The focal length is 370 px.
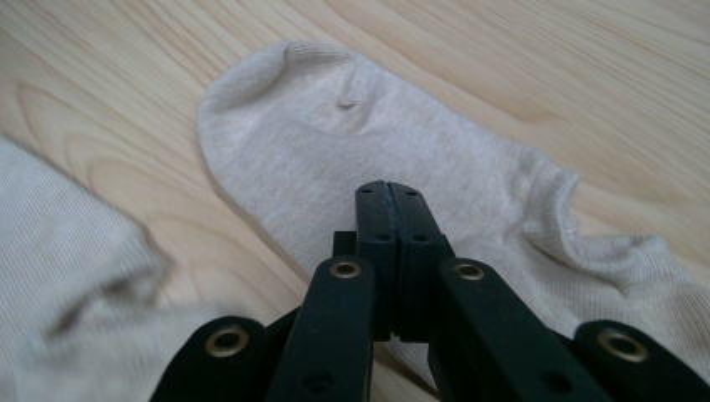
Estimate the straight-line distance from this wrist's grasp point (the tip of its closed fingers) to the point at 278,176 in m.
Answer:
0.04

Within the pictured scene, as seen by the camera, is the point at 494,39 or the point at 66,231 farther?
the point at 494,39

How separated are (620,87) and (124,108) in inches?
7.59

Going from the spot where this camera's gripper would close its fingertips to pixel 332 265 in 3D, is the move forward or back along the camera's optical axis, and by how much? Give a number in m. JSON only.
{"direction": "back", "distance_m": 0.041}

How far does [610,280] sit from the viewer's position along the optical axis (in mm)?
98

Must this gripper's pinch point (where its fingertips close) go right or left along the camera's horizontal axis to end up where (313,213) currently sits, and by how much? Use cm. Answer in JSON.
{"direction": "left", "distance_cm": 2.0}

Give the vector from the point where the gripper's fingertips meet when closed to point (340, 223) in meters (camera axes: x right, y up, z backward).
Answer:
(-0.012, 0.000, 0.014)

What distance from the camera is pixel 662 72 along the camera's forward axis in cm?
15.5

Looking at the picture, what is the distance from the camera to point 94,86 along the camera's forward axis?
13.1 centimetres

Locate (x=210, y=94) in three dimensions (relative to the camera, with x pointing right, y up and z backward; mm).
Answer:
(-51, 38, -130)

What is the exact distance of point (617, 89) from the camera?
0.486 feet

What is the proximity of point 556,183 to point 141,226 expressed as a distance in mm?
130

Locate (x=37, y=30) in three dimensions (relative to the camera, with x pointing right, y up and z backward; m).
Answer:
(-0.123, 0.066, -0.141)

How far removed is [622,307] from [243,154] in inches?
4.62

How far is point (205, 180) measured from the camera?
0.12 meters

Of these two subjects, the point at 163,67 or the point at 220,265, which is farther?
the point at 163,67

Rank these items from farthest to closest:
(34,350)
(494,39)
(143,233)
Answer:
(494,39)
(143,233)
(34,350)

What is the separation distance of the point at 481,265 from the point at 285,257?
5.9cm

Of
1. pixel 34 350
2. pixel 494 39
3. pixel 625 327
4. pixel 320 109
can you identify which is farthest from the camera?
pixel 494 39

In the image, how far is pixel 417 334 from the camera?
3.05 inches

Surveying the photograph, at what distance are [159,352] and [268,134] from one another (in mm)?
73

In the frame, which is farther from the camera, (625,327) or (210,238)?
(210,238)

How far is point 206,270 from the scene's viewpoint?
105mm

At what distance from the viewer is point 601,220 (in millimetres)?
121

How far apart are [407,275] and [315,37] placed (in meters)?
0.12

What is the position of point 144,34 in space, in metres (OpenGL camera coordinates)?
(-0.084, 0.066, -0.144)

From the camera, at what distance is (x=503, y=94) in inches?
5.62
